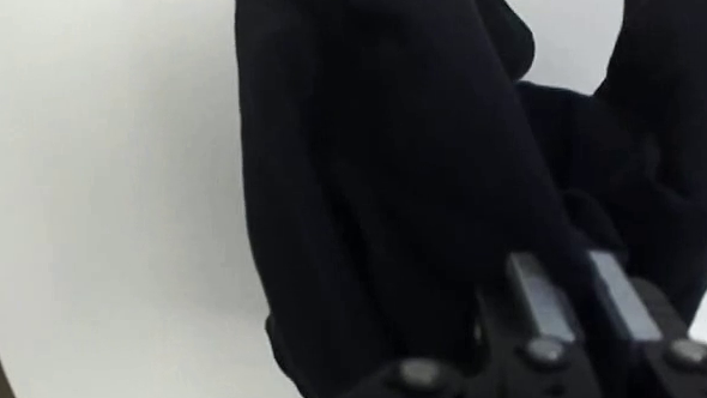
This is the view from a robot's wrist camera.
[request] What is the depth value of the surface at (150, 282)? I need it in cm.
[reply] The depth is 59 centimeters.
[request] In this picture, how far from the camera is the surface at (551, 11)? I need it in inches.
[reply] Roughly 21 inches from the viewpoint.
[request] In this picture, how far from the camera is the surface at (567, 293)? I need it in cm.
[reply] Looks like 16 centimeters.
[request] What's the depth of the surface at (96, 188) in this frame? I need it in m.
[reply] I'd say 0.58 meters.
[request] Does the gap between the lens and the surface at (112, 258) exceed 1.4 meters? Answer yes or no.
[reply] No.
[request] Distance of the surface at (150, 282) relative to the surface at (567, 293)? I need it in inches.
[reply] My estimate is 18 inches.
